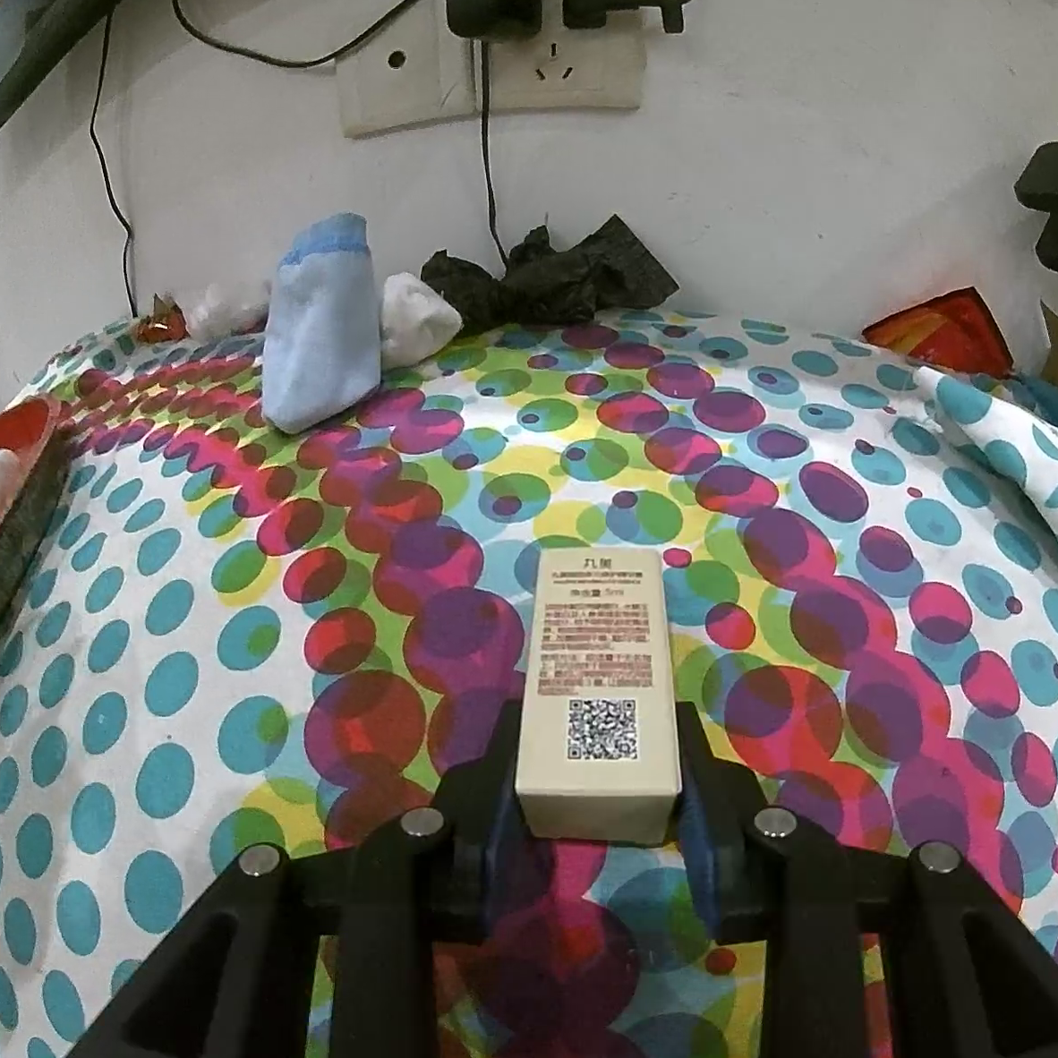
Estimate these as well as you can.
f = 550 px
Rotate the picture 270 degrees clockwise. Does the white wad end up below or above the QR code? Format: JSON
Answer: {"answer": "below"}
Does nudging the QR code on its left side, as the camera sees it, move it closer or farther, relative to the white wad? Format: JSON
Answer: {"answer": "farther"}
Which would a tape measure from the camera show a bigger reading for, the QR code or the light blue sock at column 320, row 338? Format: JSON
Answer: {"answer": "the light blue sock"}
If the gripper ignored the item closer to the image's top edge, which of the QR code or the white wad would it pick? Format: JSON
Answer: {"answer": "the QR code"}
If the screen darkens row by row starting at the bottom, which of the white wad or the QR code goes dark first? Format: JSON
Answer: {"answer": "the QR code"}
